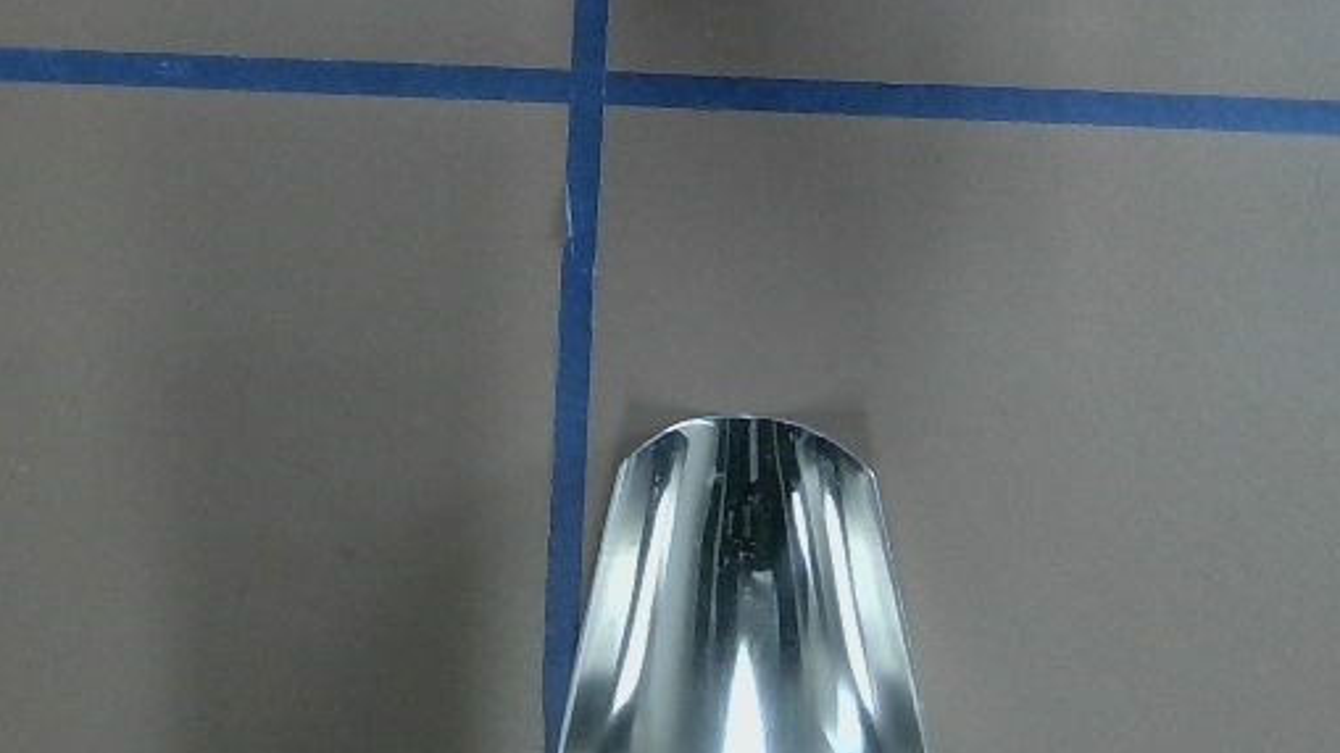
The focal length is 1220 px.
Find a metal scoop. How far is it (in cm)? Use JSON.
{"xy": [738, 712], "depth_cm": 32.9}
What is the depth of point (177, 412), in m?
0.354
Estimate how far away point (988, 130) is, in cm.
35.7
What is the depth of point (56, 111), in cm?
35.6
